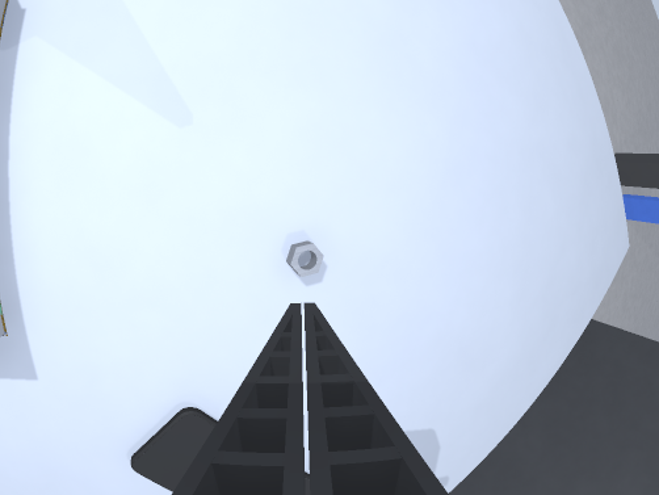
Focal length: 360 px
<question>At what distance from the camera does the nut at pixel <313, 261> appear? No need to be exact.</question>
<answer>Around 23 cm</answer>
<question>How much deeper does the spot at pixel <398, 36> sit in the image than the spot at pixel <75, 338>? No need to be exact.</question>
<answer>Around 5 cm</answer>
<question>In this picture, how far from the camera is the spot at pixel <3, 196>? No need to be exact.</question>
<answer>Around 15 cm</answer>
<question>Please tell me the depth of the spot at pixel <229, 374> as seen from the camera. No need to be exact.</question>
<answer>Around 22 cm</answer>
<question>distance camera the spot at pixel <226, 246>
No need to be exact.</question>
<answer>Around 21 cm</answer>
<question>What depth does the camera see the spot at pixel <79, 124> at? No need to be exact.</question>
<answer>Around 16 cm</answer>
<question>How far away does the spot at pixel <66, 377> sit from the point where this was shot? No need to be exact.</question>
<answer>Around 18 cm</answer>
